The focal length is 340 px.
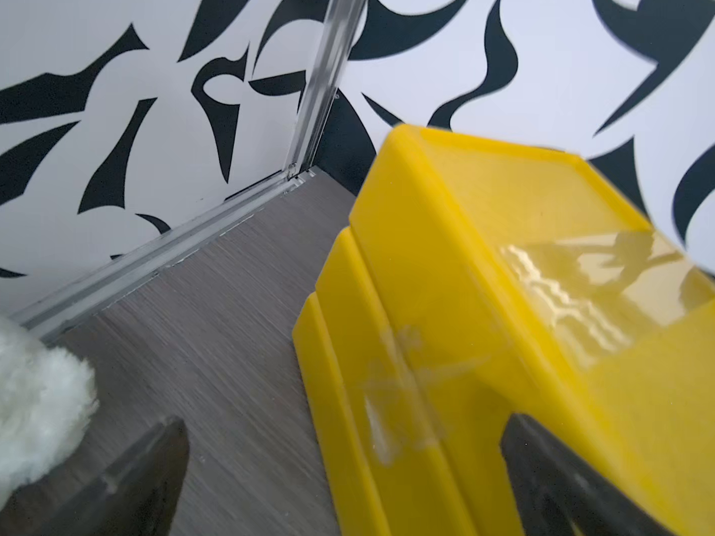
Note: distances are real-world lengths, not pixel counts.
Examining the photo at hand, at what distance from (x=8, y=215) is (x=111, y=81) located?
12.4cm

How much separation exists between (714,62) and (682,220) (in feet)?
0.486

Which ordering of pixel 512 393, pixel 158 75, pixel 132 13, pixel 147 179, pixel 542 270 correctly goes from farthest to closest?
pixel 147 179 → pixel 158 75 → pixel 132 13 → pixel 542 270 → pixel 512 393

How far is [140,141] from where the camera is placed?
296mm

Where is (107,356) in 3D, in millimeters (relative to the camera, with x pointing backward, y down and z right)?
(-258, 65, -197)

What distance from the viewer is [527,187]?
0.196 meters

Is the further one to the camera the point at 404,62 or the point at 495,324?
the point at 404,62

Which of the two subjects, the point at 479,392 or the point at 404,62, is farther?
the point at 404,62

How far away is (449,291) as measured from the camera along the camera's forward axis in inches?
5.85

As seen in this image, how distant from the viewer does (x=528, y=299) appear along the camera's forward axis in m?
0.132

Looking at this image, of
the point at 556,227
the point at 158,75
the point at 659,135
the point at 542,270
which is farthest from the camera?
the point at 659,135

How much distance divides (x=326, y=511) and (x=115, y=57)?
35.9 centimetres

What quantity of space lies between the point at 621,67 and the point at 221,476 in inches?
19.66

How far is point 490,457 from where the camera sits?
136 mm

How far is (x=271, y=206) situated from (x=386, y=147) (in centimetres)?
28.5

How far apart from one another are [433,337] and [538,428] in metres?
0.069

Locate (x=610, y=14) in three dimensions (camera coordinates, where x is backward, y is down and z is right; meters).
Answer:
(-0.325, -0.230, 0.243)

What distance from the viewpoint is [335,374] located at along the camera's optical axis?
241mm

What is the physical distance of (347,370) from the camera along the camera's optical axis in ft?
0.750

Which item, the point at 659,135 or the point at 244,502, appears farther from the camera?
the point at 659,135

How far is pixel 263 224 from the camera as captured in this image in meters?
0.412

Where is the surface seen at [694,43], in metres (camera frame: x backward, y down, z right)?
(-0.313, -0.193, 0.306)

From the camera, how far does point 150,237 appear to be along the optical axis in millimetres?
379
